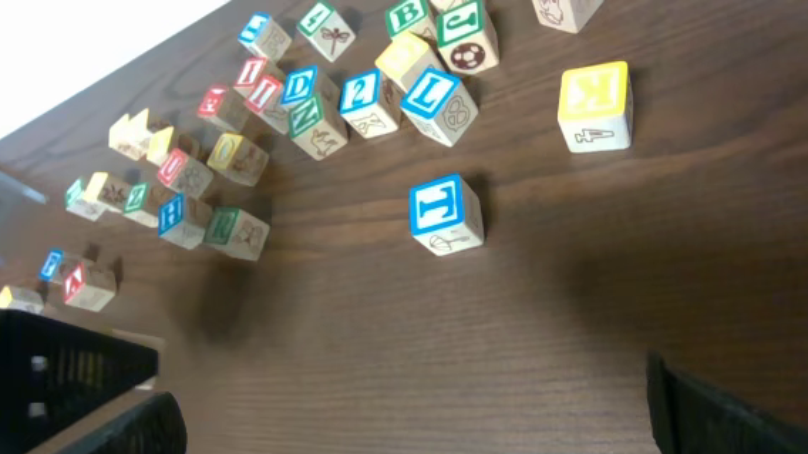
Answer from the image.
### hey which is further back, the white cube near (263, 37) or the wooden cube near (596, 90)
white cube

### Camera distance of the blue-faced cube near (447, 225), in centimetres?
23.4

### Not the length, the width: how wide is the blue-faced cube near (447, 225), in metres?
0.039

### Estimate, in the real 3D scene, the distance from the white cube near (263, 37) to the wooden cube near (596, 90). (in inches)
12.1

